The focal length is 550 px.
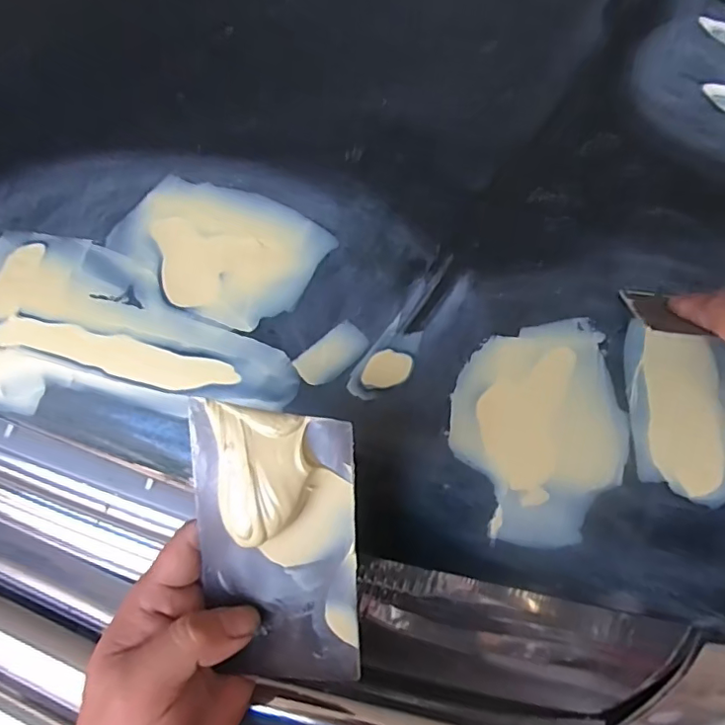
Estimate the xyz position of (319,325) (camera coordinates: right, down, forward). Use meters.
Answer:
(-0.027, -0.023, 0.341)

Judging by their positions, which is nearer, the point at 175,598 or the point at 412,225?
the point at 175,598

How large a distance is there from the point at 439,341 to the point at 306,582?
0.158m

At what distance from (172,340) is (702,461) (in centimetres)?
31.9

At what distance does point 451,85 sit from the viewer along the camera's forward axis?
439 millimetres

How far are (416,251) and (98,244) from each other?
217 mm

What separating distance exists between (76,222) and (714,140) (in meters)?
0.480

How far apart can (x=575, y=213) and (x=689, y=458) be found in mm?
176

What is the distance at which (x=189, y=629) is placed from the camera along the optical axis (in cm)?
23.9

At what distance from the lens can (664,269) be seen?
0.362 m

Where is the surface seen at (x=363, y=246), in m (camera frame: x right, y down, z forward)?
(0.001, -0.077, 0.364)

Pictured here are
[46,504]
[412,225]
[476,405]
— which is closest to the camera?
[476,405]

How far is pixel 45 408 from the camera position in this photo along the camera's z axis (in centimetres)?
35.8

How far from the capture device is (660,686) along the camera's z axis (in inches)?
16.77

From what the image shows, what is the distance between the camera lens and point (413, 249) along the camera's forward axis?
0.360 metres

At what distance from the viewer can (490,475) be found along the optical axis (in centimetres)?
30.8

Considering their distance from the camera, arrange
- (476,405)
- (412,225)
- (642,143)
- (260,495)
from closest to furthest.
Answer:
(260,495) < (476,405) < (412,225) < (642,143)

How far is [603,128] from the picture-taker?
0.424 meters

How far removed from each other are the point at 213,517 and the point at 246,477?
3.4cm

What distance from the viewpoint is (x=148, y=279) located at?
1.194 ft

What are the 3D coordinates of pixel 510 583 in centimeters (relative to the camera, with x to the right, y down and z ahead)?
(8.3, 12.4, 31.1)

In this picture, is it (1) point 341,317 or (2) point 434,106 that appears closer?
(1) point 341,317

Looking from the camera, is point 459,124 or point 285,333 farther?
point 459,124
